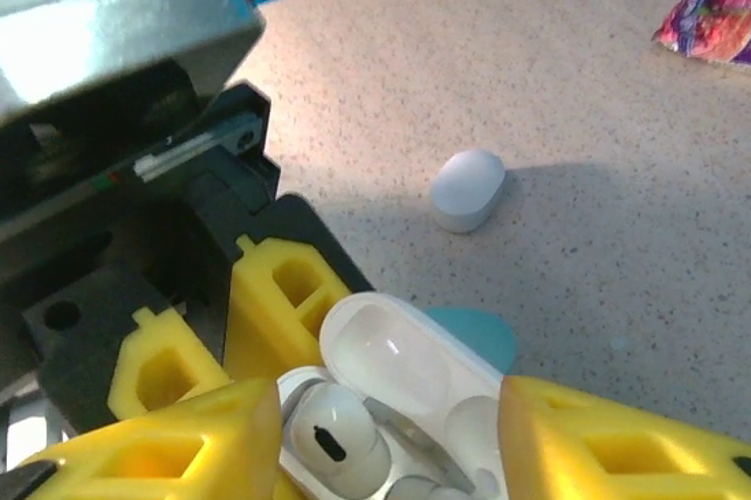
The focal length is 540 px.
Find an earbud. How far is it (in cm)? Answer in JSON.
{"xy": [339, 443], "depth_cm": 10.2}
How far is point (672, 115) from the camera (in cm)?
40.0
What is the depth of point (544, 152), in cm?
39.1
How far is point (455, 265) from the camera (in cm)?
33.9
